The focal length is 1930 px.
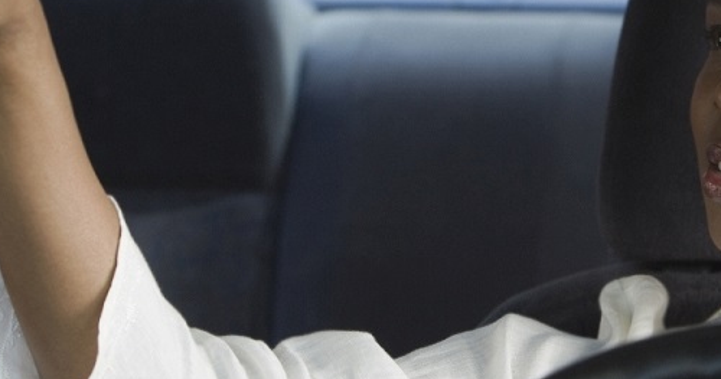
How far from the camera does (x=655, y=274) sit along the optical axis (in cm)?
170

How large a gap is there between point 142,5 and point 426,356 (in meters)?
1.08

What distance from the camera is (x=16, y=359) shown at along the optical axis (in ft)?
4.53

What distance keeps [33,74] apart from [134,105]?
46.8 inches

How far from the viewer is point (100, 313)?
1.35m

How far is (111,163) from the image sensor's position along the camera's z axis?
2.49 meters

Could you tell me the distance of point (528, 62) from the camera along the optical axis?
8.34 ft

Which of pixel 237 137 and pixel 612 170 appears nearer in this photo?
pixel 612 170

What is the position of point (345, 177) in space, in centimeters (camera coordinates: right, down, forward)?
(-2, -1, 249)

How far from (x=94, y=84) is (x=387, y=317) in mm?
513

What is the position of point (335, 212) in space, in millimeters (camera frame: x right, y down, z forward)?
(-32, 29, 2461)

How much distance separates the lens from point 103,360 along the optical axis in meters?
1.33

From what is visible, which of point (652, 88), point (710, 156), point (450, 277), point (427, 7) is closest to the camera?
point (710, 156)

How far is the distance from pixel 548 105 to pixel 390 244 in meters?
0.28

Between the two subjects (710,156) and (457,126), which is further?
(457,126)

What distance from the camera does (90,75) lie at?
8.25 ft

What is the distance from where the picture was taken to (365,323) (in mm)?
2319

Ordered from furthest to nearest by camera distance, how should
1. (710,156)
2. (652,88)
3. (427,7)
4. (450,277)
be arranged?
(427,7), (450,277), (652,88), (710,156)

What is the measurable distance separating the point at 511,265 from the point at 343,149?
291mm

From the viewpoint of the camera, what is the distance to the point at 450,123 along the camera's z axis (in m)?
2.50

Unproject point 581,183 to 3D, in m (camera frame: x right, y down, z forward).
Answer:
(0.28, -0.01, 2.41)

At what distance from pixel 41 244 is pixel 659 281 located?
584mm
